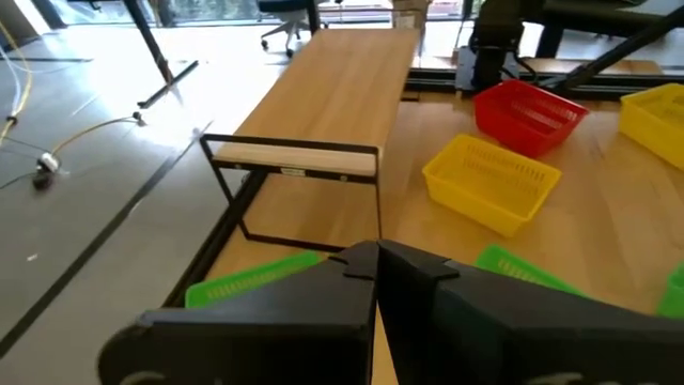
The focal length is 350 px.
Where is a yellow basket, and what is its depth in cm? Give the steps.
Location: (487, 182)
Edge pixels: (437, 155), (539, 207)
Span in the image = √((539 - 437)² + (207 - 155)²) = 114 px
Actual span ≈ 16.3 cm
Distance from the camera = focal length · actual span / span in the image = 350 · 16.3 / 114 = 50.0 cm
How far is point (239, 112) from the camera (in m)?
2.75
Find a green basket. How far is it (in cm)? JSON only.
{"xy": [207, 292], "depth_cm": 40.8}
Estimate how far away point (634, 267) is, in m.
0.42
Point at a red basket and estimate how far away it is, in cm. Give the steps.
Location: (528, 110)
Edge pixels: (474, 98), (566, 136)
Span in the image = √((566 - 474)² + (136 - 98)²) = 100 px
Actual span ≈ 16.5 cm
Distance from the camera = focal length · actual span / span in the image = 350 · 16.5 / 100 = 57.8 cm
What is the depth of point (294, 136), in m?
0.43
